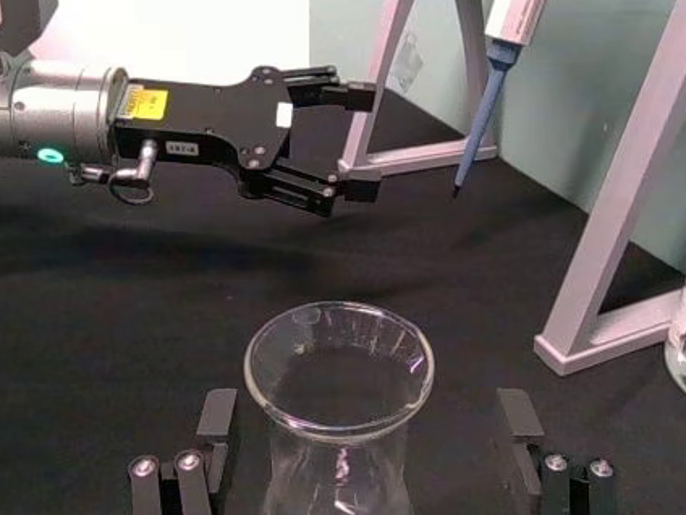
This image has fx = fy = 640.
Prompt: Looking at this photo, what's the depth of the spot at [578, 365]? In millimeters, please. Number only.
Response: 368

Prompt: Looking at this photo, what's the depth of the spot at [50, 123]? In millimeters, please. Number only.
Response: 334

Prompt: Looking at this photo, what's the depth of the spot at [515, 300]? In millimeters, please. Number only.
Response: 430

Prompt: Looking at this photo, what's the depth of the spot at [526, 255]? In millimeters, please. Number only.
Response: 480

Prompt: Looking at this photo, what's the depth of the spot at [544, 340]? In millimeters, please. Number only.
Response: 378

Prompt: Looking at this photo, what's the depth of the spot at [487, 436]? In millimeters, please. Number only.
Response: 330

